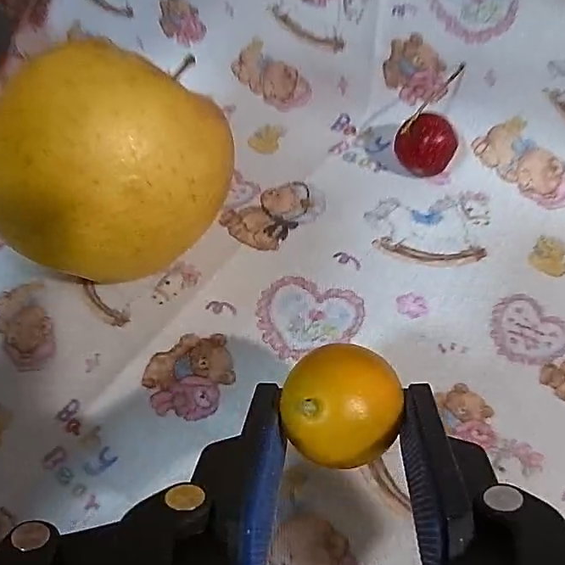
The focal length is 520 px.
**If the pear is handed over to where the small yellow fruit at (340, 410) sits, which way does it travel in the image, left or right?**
right

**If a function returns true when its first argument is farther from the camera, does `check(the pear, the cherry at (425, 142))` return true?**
no

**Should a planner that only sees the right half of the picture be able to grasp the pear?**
no

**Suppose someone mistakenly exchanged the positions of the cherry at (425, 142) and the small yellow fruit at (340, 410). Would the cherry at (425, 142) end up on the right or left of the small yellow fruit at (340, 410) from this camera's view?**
left

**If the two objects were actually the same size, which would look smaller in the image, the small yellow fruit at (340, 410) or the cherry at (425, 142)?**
the cherry

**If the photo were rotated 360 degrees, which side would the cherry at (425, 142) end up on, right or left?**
right

